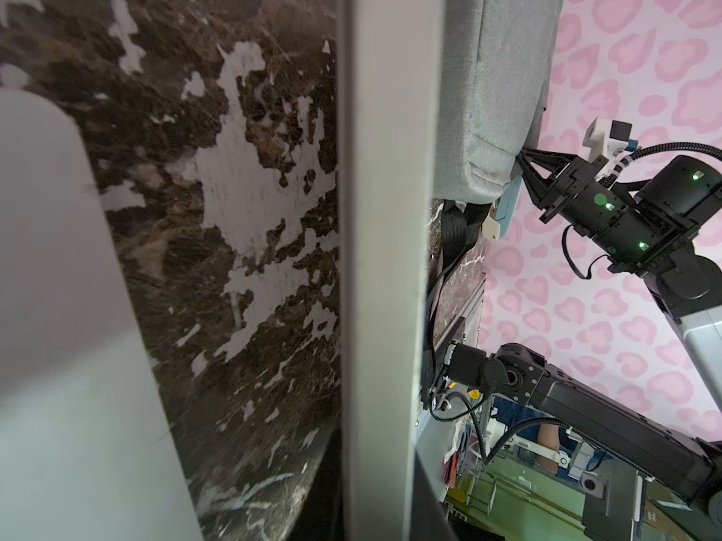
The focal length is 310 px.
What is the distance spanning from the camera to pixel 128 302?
0.106 meters

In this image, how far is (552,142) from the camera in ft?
2.069

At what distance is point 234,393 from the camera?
0.167 metres

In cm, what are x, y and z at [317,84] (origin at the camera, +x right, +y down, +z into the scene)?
(-2.4, -9.8, 17.2)

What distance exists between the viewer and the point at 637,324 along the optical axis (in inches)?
25.42

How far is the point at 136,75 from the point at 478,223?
429mm

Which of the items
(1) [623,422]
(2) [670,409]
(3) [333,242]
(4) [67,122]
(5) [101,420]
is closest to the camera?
(4) [67,122]

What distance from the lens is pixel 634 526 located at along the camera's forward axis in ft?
2.097

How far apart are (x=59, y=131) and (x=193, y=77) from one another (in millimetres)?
53

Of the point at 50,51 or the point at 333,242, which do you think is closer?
the point at 50,51

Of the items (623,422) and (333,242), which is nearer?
(333,242)

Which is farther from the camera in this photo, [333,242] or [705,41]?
[705,41]

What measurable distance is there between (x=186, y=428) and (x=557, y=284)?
0.780 meters

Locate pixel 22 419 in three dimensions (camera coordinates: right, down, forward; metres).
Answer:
(-0.095, 0.039, 0.089)

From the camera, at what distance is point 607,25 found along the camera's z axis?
0.538 meters

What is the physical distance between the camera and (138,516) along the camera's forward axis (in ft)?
0.404

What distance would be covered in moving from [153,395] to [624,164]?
57.2 centimetres

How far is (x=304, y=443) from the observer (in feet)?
0.759

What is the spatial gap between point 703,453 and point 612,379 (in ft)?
1.211

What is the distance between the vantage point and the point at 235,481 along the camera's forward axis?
0.180 m

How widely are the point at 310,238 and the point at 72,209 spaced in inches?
4.54

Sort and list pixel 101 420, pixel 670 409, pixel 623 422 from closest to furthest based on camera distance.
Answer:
pixel 101 420 < pixel 623 422 < pixel 670 409

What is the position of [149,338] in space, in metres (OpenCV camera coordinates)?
(-0.085, 0.025, 0.126)
